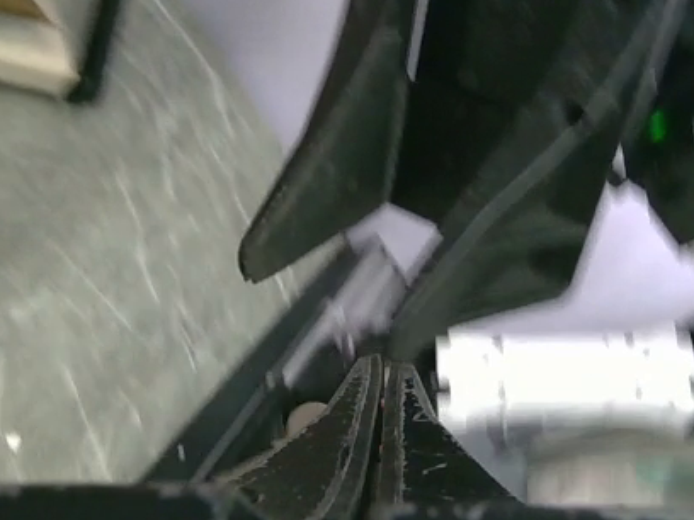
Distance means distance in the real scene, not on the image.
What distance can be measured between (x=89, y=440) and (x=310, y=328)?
257 millimetres

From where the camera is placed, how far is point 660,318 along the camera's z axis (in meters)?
0.730

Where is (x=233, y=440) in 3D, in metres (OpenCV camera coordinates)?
(-0.088, 0.142, 0.527)

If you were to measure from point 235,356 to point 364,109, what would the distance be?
38.3 cm

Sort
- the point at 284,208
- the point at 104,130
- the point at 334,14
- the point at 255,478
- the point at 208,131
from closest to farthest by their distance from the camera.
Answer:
the point at 255,478
the point at 284,208
the point at 104,130
the point at 208,131
the point at 334,14

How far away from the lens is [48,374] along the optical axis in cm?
43.4

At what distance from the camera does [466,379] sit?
1.569 ft

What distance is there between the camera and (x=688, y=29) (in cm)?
24.0

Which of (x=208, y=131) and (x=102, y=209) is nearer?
(x=102, y=209)

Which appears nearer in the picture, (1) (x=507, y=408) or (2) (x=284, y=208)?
(2) (x=284, y=208)

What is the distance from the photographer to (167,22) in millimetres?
672

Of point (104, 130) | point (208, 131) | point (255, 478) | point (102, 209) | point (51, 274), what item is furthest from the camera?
point (208, 131)

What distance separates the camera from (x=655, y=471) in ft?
2.512

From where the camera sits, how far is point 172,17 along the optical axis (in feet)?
2.231

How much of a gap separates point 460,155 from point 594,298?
1.911 feet

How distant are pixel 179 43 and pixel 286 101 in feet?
0.447

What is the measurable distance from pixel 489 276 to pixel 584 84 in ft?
0.191

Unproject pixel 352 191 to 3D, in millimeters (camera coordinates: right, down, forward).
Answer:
(2, -23, 227)

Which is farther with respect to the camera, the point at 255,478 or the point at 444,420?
the point at 444,420

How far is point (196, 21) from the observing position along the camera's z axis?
70.8 cm

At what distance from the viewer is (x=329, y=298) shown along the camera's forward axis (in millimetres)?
698

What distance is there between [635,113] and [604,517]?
177 millimetres

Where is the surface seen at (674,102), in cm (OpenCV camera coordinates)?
(14.2, -6.9, 27.9)
